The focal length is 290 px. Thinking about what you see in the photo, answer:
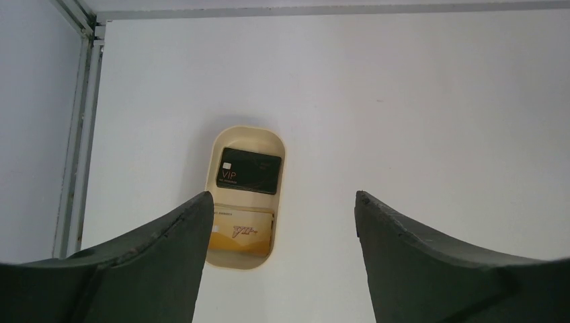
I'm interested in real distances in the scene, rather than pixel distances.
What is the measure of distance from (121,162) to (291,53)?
32.0 cm

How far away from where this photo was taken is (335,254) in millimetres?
402

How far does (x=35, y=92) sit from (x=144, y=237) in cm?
45.9

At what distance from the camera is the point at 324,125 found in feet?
1.50

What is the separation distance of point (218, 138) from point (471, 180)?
0.39 m

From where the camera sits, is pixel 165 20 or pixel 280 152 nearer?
pixel 280 152

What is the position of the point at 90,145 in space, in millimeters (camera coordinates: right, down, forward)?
(-295, -27, 430)

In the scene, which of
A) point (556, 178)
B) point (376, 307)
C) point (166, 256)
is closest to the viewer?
point (166, 256)

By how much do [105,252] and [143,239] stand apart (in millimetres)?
12

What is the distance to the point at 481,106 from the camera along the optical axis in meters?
0.48

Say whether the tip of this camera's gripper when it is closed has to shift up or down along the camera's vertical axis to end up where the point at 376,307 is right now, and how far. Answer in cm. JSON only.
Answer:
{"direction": "down", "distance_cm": 4.0}

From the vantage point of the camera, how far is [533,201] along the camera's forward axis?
440 millimetres

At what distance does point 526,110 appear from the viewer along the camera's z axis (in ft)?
1.59

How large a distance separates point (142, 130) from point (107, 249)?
0.41 meters

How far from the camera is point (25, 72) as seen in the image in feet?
1.27

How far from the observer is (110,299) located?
0.06 m

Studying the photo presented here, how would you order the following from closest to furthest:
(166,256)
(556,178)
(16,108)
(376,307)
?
(166,256)
(376,307)
(16,108)
(556,178)

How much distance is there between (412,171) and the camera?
0.44 metres

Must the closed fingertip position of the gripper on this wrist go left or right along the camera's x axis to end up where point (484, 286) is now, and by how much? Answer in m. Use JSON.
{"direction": "right", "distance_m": 0.038}

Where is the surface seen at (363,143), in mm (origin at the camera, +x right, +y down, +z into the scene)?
(121, -30, 452)

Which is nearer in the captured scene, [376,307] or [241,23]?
[376,307]

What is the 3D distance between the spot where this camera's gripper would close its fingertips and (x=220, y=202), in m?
0.28

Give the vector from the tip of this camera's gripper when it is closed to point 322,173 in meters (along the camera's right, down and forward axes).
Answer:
(0.056, -0.002, 0.285)

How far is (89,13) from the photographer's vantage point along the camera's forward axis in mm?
492

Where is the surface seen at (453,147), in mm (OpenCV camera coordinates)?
(267, -25, 459)

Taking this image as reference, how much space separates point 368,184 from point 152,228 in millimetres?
378
